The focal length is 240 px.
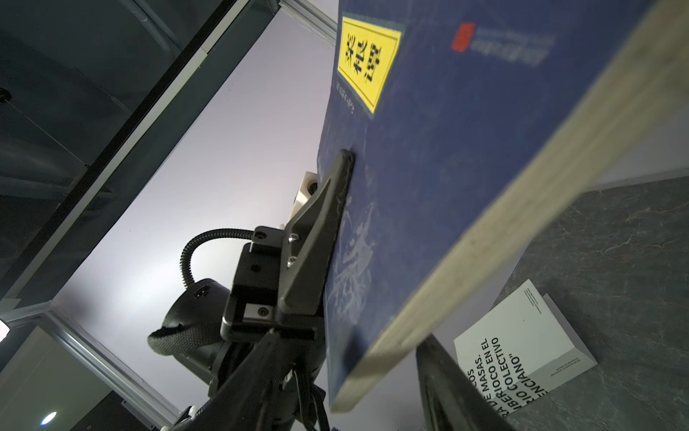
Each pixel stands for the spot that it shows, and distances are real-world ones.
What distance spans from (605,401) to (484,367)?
0.17m

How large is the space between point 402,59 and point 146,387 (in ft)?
2.79

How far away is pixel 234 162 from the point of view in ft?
2.22

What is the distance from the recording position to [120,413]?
64.2cm

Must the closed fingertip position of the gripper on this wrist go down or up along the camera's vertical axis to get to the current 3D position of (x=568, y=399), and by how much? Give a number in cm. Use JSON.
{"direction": "down", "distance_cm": 21.2}

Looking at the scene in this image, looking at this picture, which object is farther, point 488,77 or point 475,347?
point 475,347

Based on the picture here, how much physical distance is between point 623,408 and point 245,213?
75.1 centimetres

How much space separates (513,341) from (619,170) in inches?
15.93

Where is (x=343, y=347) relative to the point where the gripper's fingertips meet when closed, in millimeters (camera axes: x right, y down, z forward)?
(-1, 2, 2)

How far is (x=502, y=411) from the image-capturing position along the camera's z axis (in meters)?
0.42

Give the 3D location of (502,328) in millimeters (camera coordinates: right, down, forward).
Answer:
(305, 223, 477)

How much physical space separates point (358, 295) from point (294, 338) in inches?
2.67

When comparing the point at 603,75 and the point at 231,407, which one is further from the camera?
the point at 231,407

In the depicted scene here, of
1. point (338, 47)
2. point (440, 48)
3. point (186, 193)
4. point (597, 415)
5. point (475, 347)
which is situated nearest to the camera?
point (440, 48)

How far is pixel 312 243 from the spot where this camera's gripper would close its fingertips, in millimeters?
49

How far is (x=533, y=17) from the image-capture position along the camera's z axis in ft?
0.14

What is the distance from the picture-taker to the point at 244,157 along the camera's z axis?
26.73 inches

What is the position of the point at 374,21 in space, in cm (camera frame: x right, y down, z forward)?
(1.3, -8.4, 11.7)

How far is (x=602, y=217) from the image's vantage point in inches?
19.03

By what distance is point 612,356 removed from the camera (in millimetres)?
338

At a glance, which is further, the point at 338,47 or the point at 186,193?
the point at 186,193

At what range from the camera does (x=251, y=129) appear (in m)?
0.69

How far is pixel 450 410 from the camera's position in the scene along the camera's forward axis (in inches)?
2.67

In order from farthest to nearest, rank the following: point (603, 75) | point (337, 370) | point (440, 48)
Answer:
point (337, 370)
point (440, 48)
point (603, 75)

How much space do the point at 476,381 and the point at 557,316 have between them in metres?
0.18

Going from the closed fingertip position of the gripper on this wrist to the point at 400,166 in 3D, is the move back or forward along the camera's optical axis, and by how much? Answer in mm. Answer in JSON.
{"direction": "back", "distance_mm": 19}

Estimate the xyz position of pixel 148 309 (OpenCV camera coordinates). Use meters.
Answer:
(-0.512, 0.245, 0.620)
